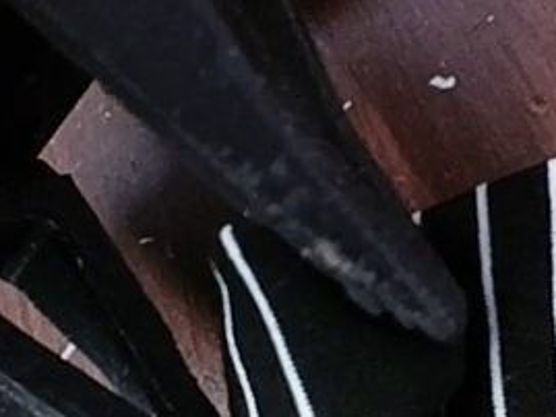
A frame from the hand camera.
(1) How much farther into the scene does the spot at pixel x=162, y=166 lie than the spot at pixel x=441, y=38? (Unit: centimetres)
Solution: 3.0
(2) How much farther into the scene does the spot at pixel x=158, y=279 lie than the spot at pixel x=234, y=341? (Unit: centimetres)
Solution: 5.7
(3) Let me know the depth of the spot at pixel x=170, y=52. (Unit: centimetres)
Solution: 6.6
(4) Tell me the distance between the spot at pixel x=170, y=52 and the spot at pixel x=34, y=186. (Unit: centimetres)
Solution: 6.3
